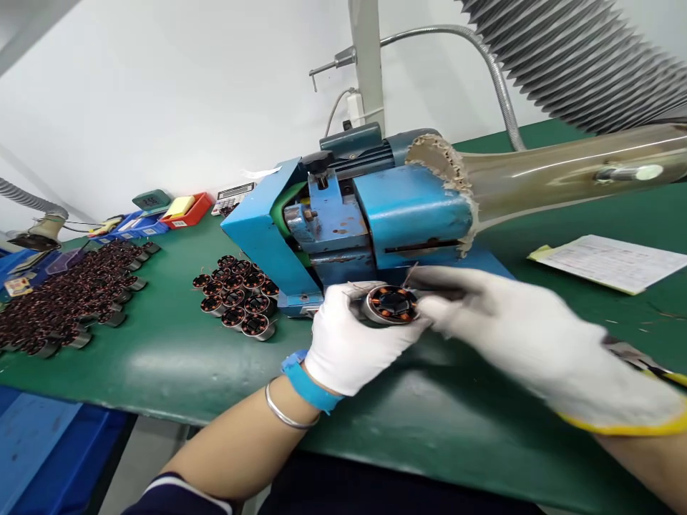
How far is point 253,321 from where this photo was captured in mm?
320

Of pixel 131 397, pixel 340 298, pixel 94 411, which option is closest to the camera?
pixel 340 298

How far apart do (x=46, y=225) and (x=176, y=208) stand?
60.1 cm

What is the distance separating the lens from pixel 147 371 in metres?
0.305

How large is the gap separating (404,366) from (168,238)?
821mm

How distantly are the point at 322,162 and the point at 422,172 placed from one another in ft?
0.368

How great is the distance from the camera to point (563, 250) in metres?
0.404

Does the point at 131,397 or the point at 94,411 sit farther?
the point at 94,411

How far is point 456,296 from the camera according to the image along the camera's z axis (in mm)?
266

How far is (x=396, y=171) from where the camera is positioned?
289 mm

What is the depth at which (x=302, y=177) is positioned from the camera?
32.2 centimetres

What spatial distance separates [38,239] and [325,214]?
3.822ft

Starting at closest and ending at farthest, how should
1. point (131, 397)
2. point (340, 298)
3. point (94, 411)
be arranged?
1. point (340, 298)
2. point (131, 397)
3. point (94, 411)

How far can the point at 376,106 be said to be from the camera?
0.543 metres

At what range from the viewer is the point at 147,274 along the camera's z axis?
1.743 ft

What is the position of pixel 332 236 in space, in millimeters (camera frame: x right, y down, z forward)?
(-12, -28, 234)

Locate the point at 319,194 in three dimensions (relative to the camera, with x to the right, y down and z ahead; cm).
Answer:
(-3.1, -10.7, 29.3)

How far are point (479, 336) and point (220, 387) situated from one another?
0.326 metres

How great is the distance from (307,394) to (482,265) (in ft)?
0.889

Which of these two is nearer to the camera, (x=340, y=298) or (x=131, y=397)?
(x=340, y=298)

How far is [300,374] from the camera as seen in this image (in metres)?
0.216

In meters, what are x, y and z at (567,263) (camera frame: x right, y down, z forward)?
(0.261, 0.010, 0.385)
